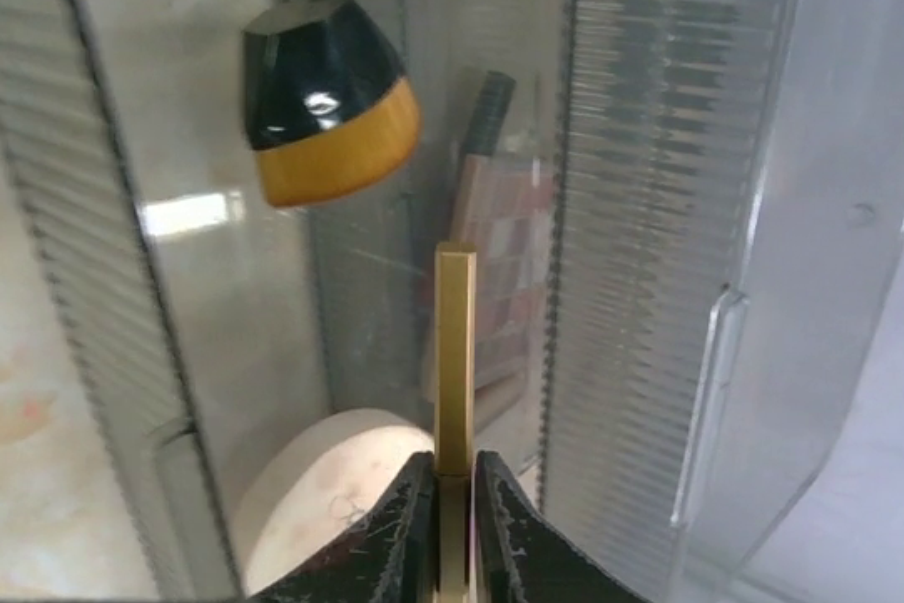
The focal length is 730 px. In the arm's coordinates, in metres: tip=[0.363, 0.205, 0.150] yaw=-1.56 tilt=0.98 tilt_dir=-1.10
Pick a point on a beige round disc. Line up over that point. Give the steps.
Beige round disc: at (318, 493)
Going straight down, the gripper lands at: (113, 309)
Offset right in the picture ~ 0.014 m
Offset up in the picture ~ -0.045 m
Picture right, in the arm's axes = (cos(yaw), sin(yaw)) = (cos(-1.56), sin(-1.56)) = (0.011, -1.000)
Picture up, in the arm's axes = (-sin(yaw), cos(yaw)) = (1.000, 0.011)
Move = offset right * picture right + offset up * picture up = 0.014 * (0.011, -1.000) + (-0.045) * (1.000, 0.011) = (-0.045, -0.014) m
New position = tip + move = (0.363, 0.205) + (-0.045, -0.014) = (0.318, 0.191) m
Distance to move = sqrt((-0.045)**2 + (-0.014)**2) = 0.047 m
Already lined up (within 0.02 m)? 0.047 >= 0.02, so no
